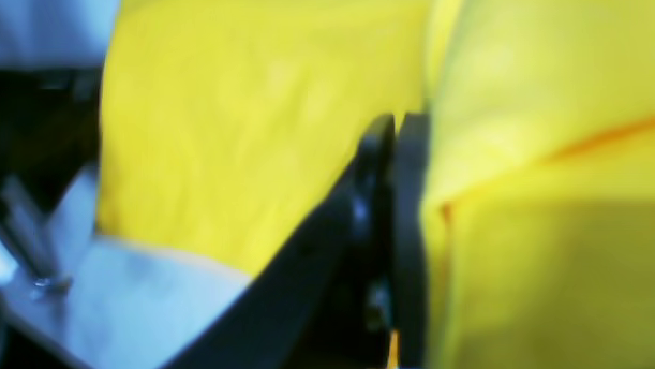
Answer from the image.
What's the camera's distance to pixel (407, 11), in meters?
0.255
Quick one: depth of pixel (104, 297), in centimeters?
37.2
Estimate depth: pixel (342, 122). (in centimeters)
27.2
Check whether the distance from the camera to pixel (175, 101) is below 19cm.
No
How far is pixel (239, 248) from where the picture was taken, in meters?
0.307
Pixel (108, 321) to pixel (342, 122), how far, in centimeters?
19.7
